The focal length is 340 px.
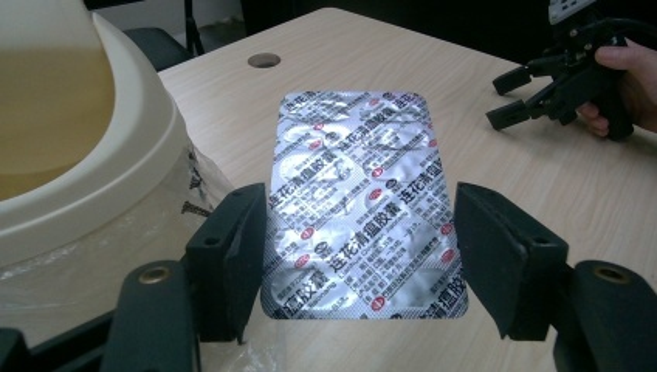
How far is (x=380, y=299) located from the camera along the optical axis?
8.9 centimetres

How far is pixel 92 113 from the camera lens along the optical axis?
0.166m

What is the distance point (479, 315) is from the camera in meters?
0.236

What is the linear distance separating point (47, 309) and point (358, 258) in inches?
5.24

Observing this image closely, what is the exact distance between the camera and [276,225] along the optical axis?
0.099 metres

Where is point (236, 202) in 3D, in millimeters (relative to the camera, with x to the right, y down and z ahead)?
(-24, 4, 87)

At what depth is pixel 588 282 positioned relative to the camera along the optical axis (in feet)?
0.201

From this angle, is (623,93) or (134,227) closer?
(134,227)

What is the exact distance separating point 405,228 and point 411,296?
0.063ft

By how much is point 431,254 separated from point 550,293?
1.21 inches

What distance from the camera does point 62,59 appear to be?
0.134 meters

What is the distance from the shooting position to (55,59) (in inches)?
5.19

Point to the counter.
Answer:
(496, 186)

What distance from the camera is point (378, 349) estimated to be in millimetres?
220

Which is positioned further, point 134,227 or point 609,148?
point 609,148

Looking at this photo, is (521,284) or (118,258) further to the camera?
(118,258)

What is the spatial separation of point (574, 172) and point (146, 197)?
0.384m

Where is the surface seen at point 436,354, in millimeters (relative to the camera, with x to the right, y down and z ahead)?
(70, 110, 218)
